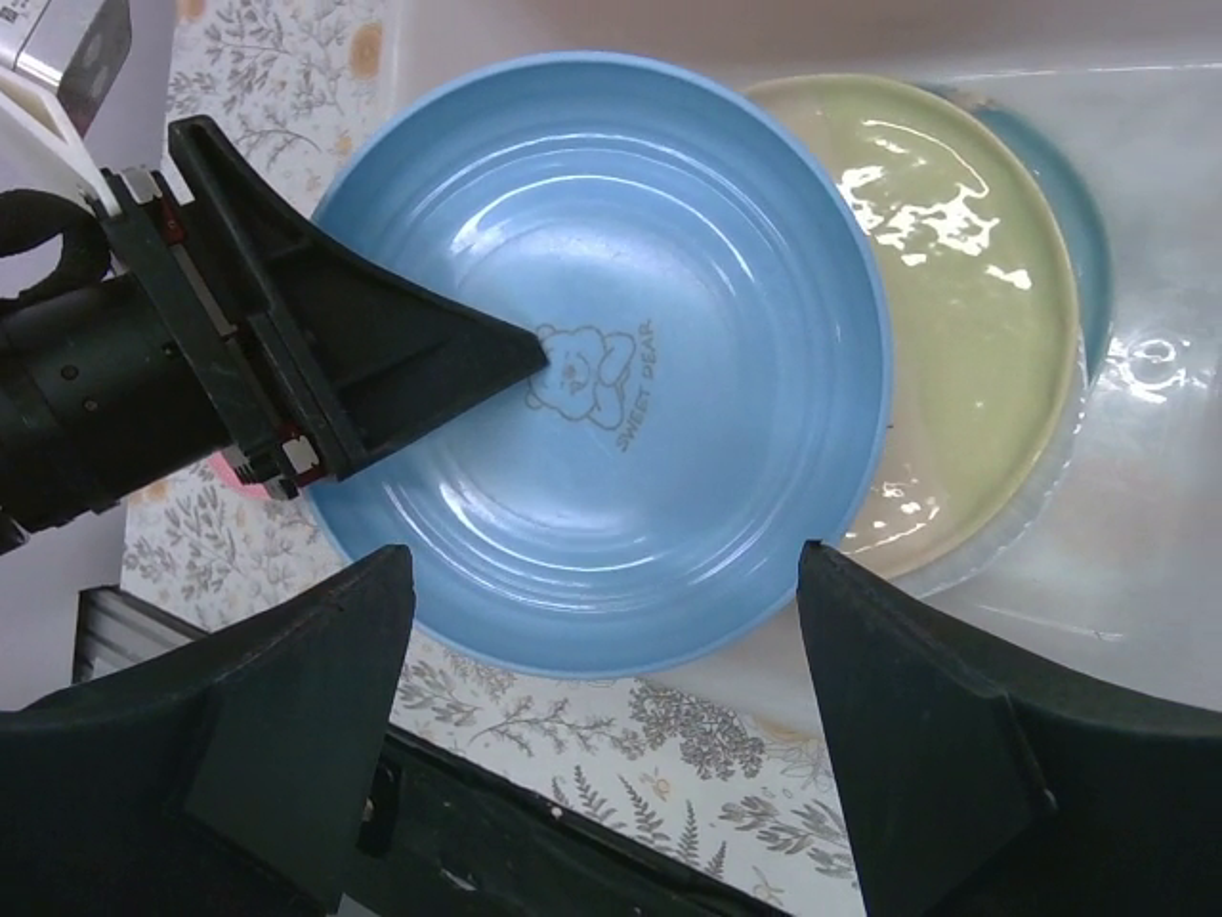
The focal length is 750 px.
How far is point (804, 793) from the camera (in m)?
0.38
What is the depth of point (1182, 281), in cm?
30.4
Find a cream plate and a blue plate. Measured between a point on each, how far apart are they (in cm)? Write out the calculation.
Cream plate: at (974, 327), depth ≈ 27.9 cm
Blue plate: at (611, 363), depth ≈ 25.9 cm
Difference across the image ≈ 13.7 cm
Depth difference = 27.9 - 25.9 = 2.0 cm
Total distance = √(difference across the image² + depth difference²) = √(13.7² + 2.0²) = 13.8 cm
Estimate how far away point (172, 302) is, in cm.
19.1
